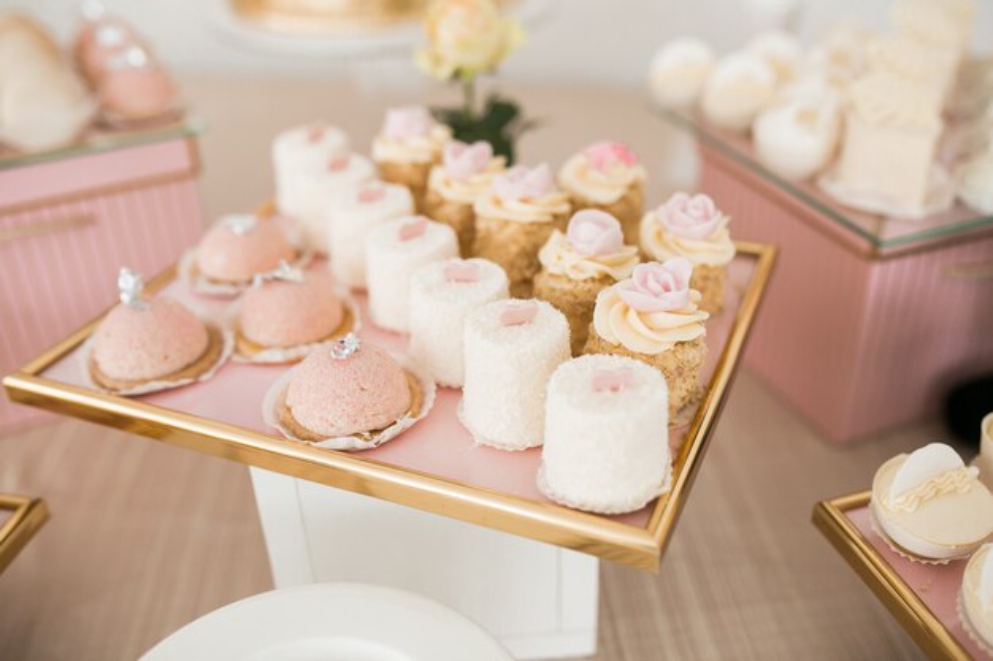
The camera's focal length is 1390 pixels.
the cupcake with swirled frosting at (655, 325)_width ... 0.055 m
the white paper cupcake liner at (351, 439) z-depth ... 0.598 m
approx. length of the white paper cupcake liner at (351, 439) ... 0.078 m
